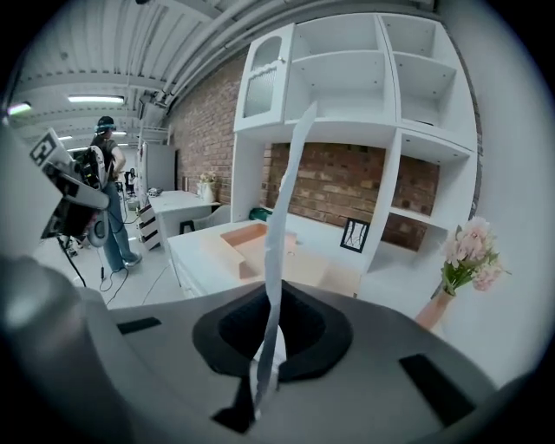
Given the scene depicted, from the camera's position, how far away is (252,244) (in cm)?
56.7

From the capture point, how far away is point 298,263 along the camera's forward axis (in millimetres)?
471

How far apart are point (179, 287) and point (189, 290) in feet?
3.007

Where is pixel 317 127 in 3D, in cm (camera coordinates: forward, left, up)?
(44.6, -15.6, 35.7)

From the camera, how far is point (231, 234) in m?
0.513

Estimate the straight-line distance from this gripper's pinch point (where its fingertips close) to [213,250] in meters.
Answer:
0.395

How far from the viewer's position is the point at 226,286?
0.323 meters

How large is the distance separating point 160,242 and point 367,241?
2317 mm

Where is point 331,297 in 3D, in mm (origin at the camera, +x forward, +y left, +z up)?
(79, -37, -53)

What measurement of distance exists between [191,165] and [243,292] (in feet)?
6.940

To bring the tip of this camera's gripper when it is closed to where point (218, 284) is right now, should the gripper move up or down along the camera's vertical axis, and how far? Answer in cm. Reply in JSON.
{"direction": "down", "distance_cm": 12.8}

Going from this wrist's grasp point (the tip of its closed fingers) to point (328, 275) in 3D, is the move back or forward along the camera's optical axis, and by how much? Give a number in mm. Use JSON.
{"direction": "forward", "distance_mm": 307}

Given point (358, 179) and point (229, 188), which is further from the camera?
point (229, 188)

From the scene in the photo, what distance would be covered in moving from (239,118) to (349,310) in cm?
79.5

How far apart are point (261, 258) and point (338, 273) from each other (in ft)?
0.930

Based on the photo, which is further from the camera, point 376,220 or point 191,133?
point 191,133

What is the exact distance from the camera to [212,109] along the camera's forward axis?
3.863ft

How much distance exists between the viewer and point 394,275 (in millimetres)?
410

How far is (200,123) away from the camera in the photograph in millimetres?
1353

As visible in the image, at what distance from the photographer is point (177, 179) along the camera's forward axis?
2.019m

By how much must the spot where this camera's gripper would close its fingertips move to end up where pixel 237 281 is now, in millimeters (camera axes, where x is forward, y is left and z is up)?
(242, 110, -126)

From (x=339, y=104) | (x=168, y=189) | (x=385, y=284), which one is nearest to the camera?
(x=385, y=284)

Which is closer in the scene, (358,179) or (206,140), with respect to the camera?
(358,179)

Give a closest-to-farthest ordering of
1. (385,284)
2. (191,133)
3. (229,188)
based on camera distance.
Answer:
(385,284), (229,188), (191,133)

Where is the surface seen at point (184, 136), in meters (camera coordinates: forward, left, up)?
(1.674, 1.528, 1.343)

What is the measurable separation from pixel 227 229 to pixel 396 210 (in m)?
0.728

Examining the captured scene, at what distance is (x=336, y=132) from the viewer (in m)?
0.449
